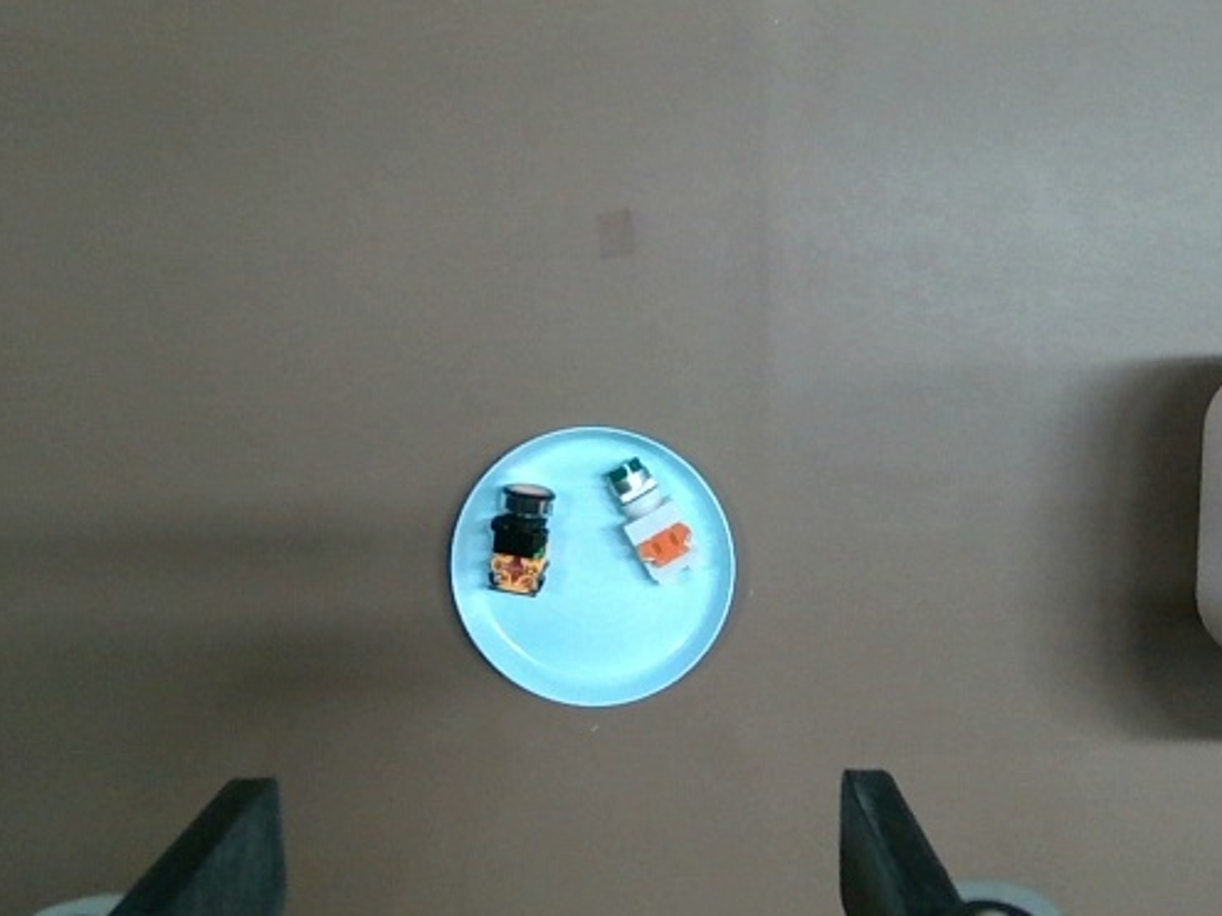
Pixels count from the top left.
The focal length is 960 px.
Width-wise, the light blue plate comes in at 18.6 cm.
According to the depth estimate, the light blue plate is 63.9 cm from the camera.
